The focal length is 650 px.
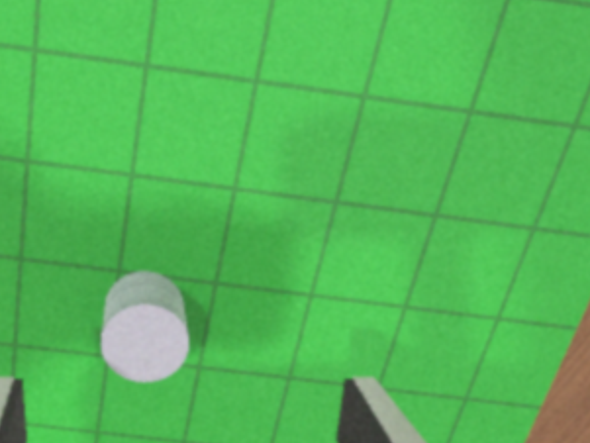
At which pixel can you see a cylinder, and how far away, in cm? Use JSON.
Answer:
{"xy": [144, 328], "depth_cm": 15.0}

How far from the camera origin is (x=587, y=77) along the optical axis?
17.9cm

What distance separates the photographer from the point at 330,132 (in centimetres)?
16.9

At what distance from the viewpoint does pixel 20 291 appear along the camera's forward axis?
0.162 m

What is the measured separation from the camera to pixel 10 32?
14.3 cm
